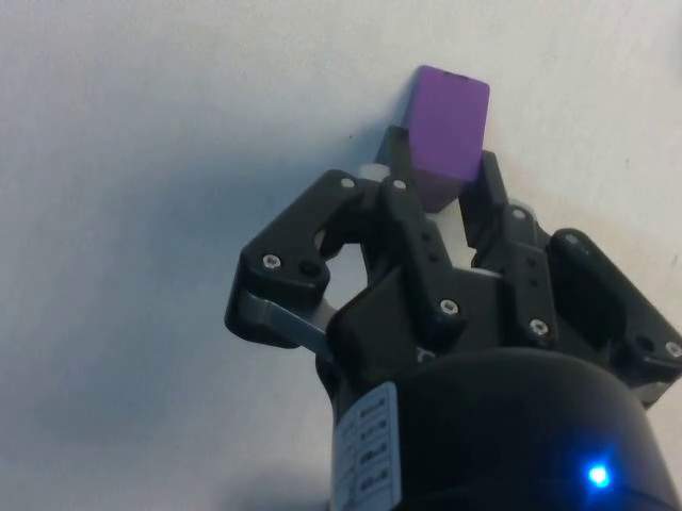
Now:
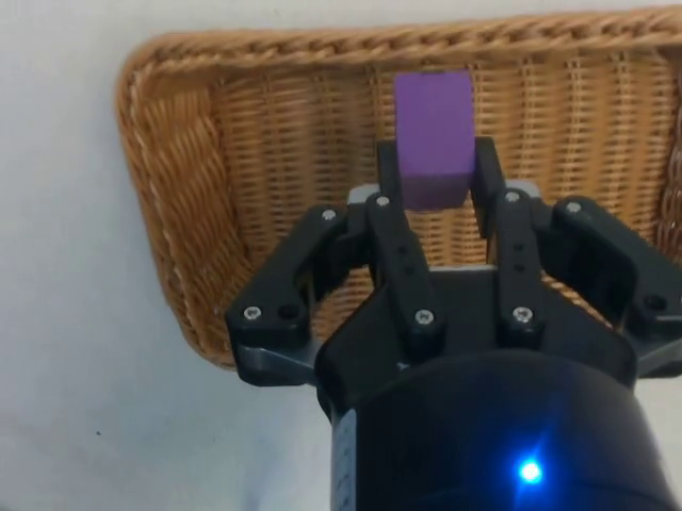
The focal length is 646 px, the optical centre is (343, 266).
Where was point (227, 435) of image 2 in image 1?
out of view
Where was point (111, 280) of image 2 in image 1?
out of view
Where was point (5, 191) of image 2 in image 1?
out of view
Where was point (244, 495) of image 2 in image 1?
out of view
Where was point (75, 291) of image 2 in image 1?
out of view
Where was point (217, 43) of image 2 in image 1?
out of view
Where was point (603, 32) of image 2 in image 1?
out of view
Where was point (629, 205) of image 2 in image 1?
out of view
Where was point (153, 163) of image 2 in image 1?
out of view
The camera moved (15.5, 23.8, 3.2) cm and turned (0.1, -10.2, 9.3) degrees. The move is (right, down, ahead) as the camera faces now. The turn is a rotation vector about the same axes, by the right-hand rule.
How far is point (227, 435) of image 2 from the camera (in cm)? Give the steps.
Match in image 1: out of view, so can't triangulate
Depth by eye ~ 49.0 cm
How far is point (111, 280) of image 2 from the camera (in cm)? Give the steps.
Match in image 1: out of view, so can't triangulate
Depth by eye ~ 42.2 cm
